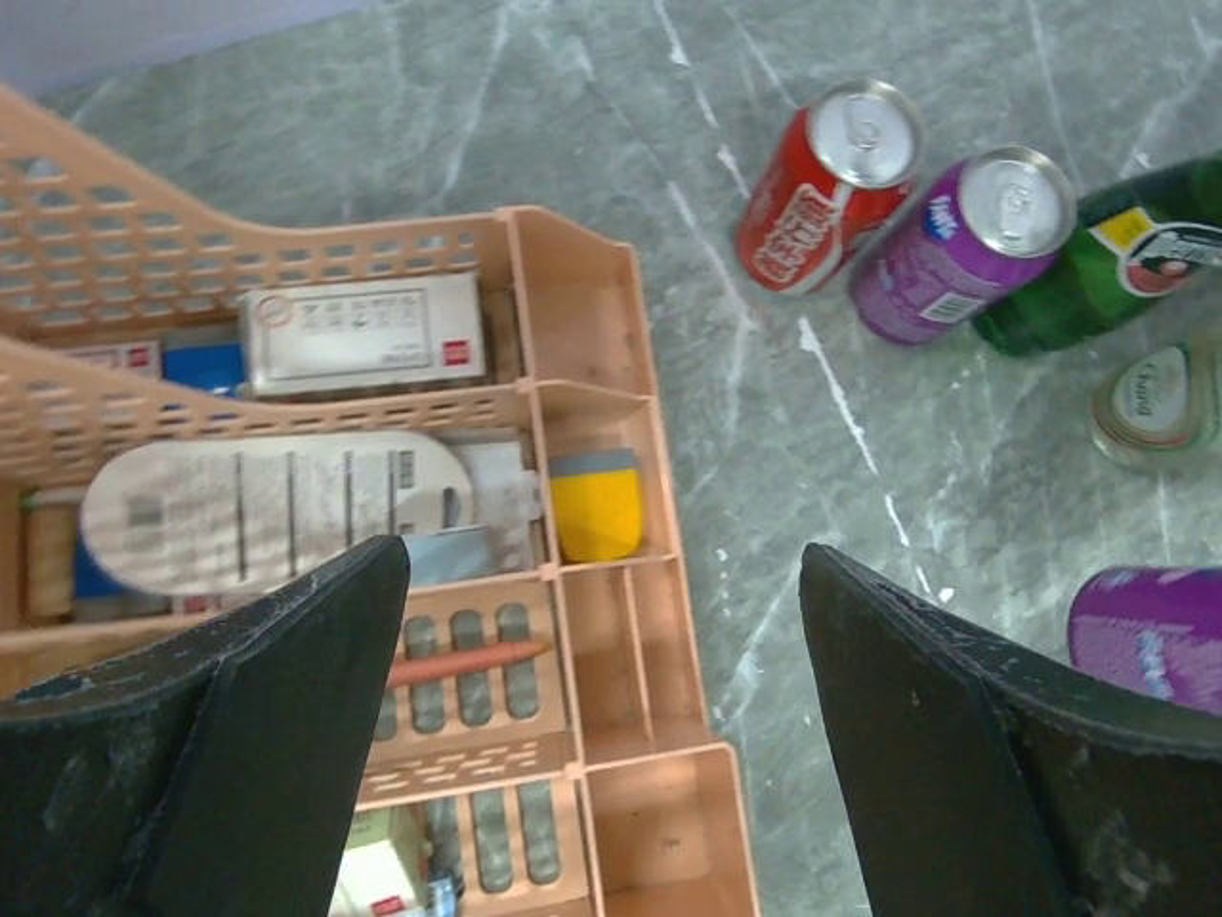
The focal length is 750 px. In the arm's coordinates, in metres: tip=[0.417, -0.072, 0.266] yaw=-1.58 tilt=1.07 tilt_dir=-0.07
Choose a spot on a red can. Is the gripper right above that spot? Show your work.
Red can: pixel (825, 186)
Spot straight below the gripper: (571, 592)
Error right in the image ≈ 0.108 m
Error up in the image ≈ 0.175 m
Image right, in the arm's axes = (cos(yaw), sin(yaw)) = (cos(-1.58), sin(-1.58)) = (-0.009, -1.000)
Image up, in the arm's axes = (-sin(yaw), cos(yaw)) = (1.000, -0.009)
Move = error right × image right + error up × image up = 0.108 × (-0.009, -1.000) + 0.175 × (1.000, -0.009) = (0.174, -0.110) m
Target = tip + move = (0.417, -0.072) + (0.174, -0.110) = (0.591, -0.182) m
Length of the move = √(0.174² + (-0.110)²) = 0.206 m
Lined up (within 0.02 m)? 0.206 ≥ 0.02, so no
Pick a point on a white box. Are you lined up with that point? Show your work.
White box: pixel (365, 335)
Spot straight below the gripper: (571, 592)
Error right in the image ≈ -0.103 m
Error up in the image ≈ 0.123 m
Image right, in the arm's axes = (cos(yaw), sin(yaw)) = (cos(-1.58), sin(-1.58)) = (-0.009, -1.000)
Image up, in the arm's axes = (-sin(yaw), cos(yaw)) = (1.000, -0.009)
Move = error right × image right + error up × image up = -0.103 × (-0.009, -1.000) + 0.123 × (1.000, -0.009) = (0.124, 0.102) m
Target = tip + move = (0.417, -0.072) + (0.124, 0.102) = (0.541, 0.030) m
Length of the move = √(0.124² + 0.102²) = 0.161 m
Lined up (within 0.02 m)? 0.161 ≥ 0.02, so no
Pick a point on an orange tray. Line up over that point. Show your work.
Orange tray: pixel (594, 287)
Spot straight below the gripper: (571, 592)
Error right in the image ≈ 0.011 m
Error up in the image ≈ 0.168 m
Image right, in the arm's axes = (cos(yaw), sin(yaw)) = (cos(-1.58), sin(-1.58)) = (-0.009, -1.000)
Image up, in the arm's axes = (-sin(yaw), cos(yaw)) = (1.000, -0.009)
Move = error right × image right + error up × image up = 0.011 × (-0.009, -1.000) + 0.168 × (1.000, -0.009) = (0.168, -0.013) m
Target = tip + move = (0.417, -0.072) + (0.168, -0.013) = (0.585, -0.085) m
Length of the move = √(0.168² + (-0.013)²) = 0.169 m
Already lined up (within 0.02 m)? 0.169 ≥ 0.02, so no
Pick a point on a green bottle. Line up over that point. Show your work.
Green bottle: pixel (1127, 258)
Spot straight below the gripper: (571, 592)
Error right in the image ≈ 0.249 m
Error up in the image ≈ 0.146 m
Image right, in the arm's axes = (cos(yaw), sin(yaw)) = (cos(-1.58), sin(-1.58)) = (-0.009, -1.000)
Image up, in the arm's axes = (-sin(yaw), cos(yaw)) = (1.000, -0.009)
Move = error right × image right + error up × image up = 0.249 × (-0.009, -1.000) + 0.146 × (1.000, -0.009) = (0.144, -0.250) m
Target = tip + move = (0.417, -0.072) + (0.144, -0.250) = (0.561, -0.322) m
Length of the move = √(0.144² + (-0.250)²) = 0.289 m
Already lined up (within 0.02 m)? 0.289 ≥ 0.02, so no
